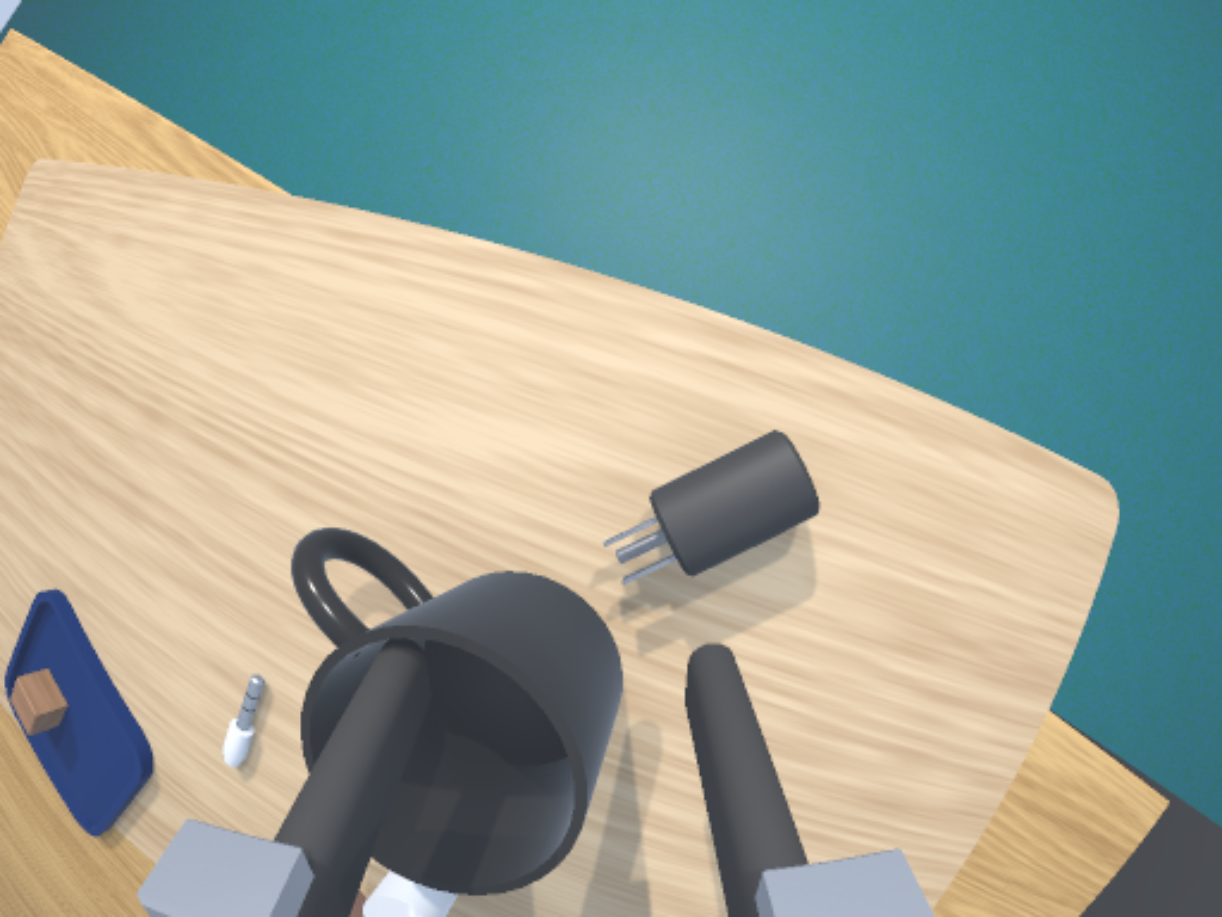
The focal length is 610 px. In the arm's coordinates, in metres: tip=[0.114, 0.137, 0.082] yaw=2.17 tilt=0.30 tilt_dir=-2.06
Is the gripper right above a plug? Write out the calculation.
Plug: pixel (726, 507)
Spot straight below the gripper: (592, 620)
Gap right in the image ≈ 0.043 m
Gap up in the image ≈ 0.041 m
Image right, in the arm's axes = (cos(yaw), sin(yaw)) = (cos(2.17), sin(2.17)) = (-0.564, 0.826)
Image up, in the arm's axes = (-sin(yaw), cos(yaw)) = (-0.826, -0.564)
Move = gap right × image right + gap up × image up = 0.043 × (-0.564, 0.826) + 0.041 × (-0.826, -0.564) = (-0.058, 0.012) m
Goal = tip + move = (0.114, 0.137) + (-0.058, 0.012) = (0.056, 0.149) m
Distance to move = √((-0.058)² + 0.012²) = 0.059 m
Lined up (within 0.02 m)? 0.059 ≥ 0.02, so no
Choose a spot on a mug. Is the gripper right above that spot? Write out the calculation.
Mug: pixel (478, 722)
Spot straight below the gripper: (592, 620)
Gap right in the image ≈ -0.042 m
Gap up in the image ≈ -0.040 m
Image right, in the arm's axes = (cos(yaw), sin(yaw)) = (cos(2.17), sin(2.17)) = (-0.564, 0.826)
Image up, in the arm's axes = (-sin(yaw), cos(yaw)) = (-0.826, -0.564)
Move = gap right × image right + gap up × image up = -0.042 × (-0.564, 0.826) + (-0.040) × (-0.826, -0.564) = (0.057, -0.012) m
Goal = tip + move = (0.114, 0.137) + (0.057, -0.012) = (0.171, 0.125) m
Distance to move = √(0.057² + (-0.012)²) = 0.058 m
Lined up (within 0.02 m)? 0.058 ≥ 0.02, so no
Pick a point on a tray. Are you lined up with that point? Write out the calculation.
Tray: pixel (84, 724)
Spot straight below the gripper: (592, 620)
Gap right in the image ≈ -0.301 m
Gap up in the image ≈ -0.101 m
Image right, in the arm's axes = (cos(yaw), sin(yaw)) = (cos(2.17), sin(2.17)) = (-0.564, 0.826)
Image up, in the arm's axes = (-sin(yaw), cos(yaw)) = (-0.826, -0.564)
Move = gap right × image right + gap up × image up = -0.301 × (-0.564, 0.826) + (-0.101) × (-0.826, -0.564) = (0.253, -0.192) m
Goal = tip + move = (0.114, 0.137) + (0.253, -0.192) = (0.367, -0.055) m
Distance to move = √(0.253² + (-0.192)²) = 0.318 m
Lined up (within 0.02 m)? 0.318 ≥ 0.02, so no
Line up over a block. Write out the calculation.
Block: pixel (39, 700)
Spot straight below the gripper: (592, 620)
Gap right in the image ≈ -0.322 m
Gap up in the image ≈ -0.085 m
Image right, in the arm's axes = (cos(yaw), sin(yaw)) = (cos(2.17), sin(2.17)) = (-0.564, 0.826)
Image up, in the arm's axes = (-sin(yaw), cos(yaw)) = (-0.826, -0.564)
Move = gap right × image right + gap up × image up = -0.322 × (-0.564, 0.826) + (-0.085) × (-0.826, -0.564) = (0.252, -0.218) m
Goal = tip + move = (0.114, 0.137) + (0.252, -0.218) = (0.366, -0.081) m
Distance to move = √(0.252² + (-0.218)²) = 0.333 m
Already lined up (within 0.02 m)? 0.333 ≥ 0.02, so no
